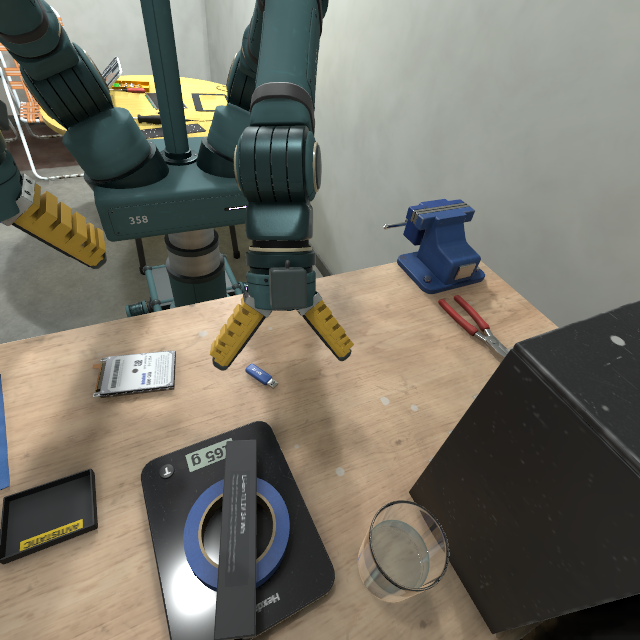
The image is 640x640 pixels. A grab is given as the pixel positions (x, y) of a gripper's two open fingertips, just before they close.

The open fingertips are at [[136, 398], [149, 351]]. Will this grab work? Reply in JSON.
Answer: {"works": true}

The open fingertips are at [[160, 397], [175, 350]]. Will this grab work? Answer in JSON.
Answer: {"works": false, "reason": "slips"}

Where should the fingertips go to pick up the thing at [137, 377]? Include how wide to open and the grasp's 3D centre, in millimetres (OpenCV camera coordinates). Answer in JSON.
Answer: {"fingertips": [[130, 400], [136, 352]], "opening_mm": 90, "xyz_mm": [-284, 84, 578]}

